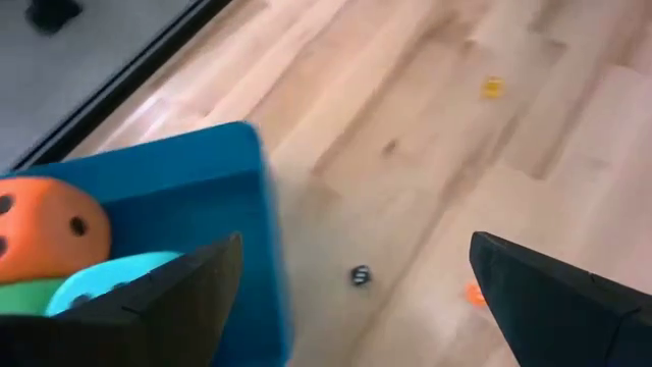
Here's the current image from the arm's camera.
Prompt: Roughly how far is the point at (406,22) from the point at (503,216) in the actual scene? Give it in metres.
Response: It's about 0.235 m.

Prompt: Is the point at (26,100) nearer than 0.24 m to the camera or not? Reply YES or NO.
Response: NO

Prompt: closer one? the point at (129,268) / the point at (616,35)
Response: The point at (129,268) is nearer the lens.

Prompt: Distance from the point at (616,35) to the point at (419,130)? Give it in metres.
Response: Somewhere around 0.230 m.

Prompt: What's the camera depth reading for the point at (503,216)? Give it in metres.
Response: Approximately 0.278 m.

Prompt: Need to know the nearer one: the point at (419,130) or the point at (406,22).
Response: Closer: the point at (419,130)

